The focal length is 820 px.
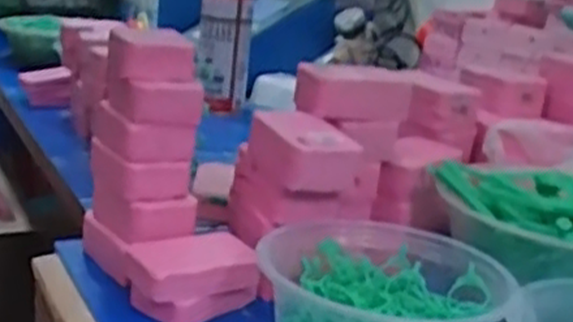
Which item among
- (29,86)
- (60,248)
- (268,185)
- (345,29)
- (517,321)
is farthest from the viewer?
(345,29)

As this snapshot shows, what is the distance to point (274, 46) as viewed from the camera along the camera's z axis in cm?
110.9

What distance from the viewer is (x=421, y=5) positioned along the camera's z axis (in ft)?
4.31

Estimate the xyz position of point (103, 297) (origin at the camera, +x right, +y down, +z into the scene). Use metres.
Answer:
(-0.113, 0.085, 0.504)

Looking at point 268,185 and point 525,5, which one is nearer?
point 268,185

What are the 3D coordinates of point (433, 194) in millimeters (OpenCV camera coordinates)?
(101, 23, 577)

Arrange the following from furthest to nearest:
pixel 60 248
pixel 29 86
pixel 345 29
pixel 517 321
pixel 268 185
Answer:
1. pixel 345 29
2. pixel 29 86
3. pixel 60 248
4. pixel 268 185
5. pixel 517 321

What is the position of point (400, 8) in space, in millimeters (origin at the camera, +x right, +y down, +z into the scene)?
(181, -242, 1330)

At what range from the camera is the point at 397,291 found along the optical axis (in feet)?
1.45

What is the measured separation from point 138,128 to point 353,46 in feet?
2.13

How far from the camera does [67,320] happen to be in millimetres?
474

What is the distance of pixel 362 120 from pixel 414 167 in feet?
0.19

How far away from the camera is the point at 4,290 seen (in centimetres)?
82.9

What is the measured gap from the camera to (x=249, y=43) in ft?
3.41

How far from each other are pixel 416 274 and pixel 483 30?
0.69 m

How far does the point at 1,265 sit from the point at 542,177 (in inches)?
20.81

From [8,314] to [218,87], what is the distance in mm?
365

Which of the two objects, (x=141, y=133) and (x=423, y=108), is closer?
(x=141, y=133)

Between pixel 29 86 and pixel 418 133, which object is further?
pixel 29 86

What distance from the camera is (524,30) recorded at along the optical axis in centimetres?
101.2

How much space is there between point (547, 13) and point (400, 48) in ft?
0.91

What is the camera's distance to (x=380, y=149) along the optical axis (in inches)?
22.09

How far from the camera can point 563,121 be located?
0.68m
